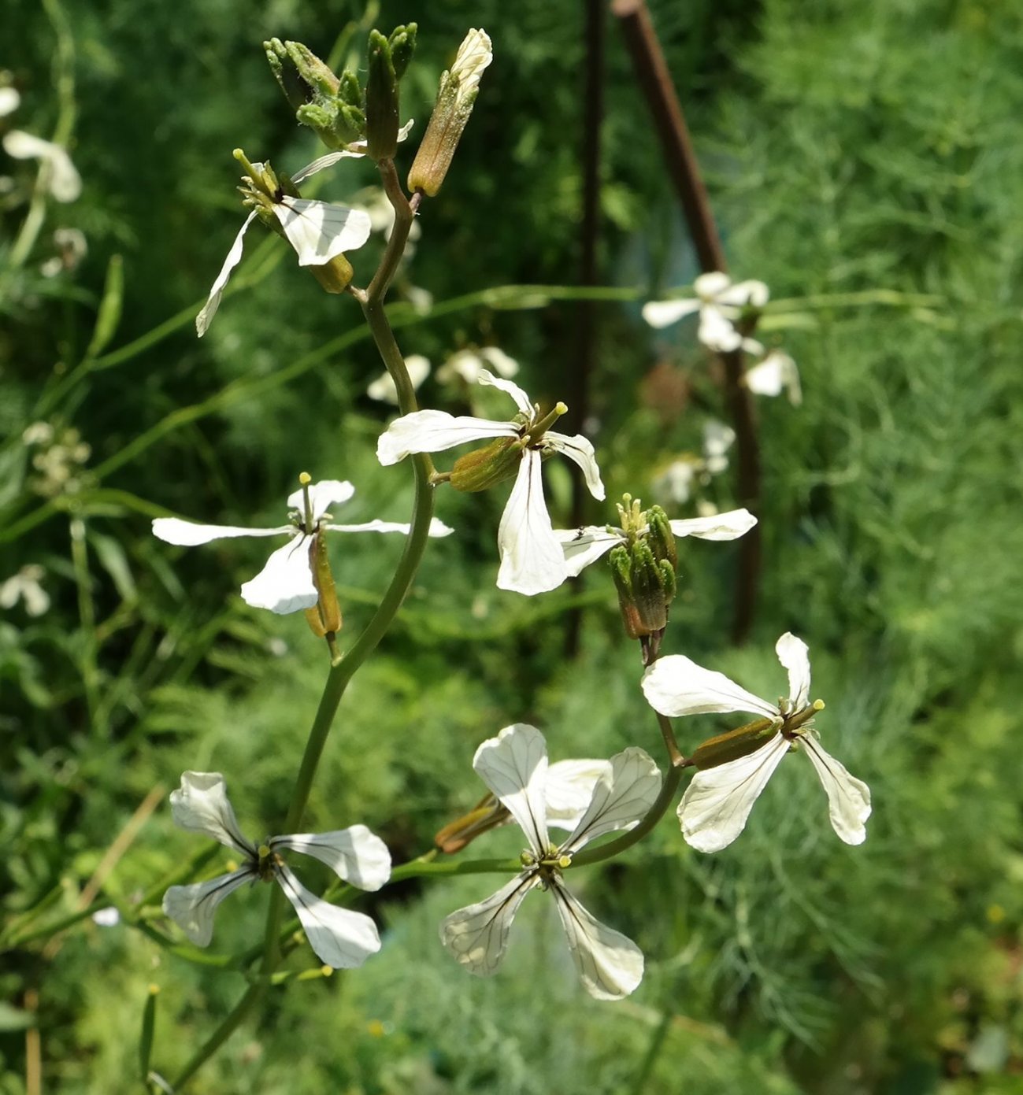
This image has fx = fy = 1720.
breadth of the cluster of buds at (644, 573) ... 0.6 cm
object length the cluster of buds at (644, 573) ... 1.6 cm
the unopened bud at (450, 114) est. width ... 0.3 cm
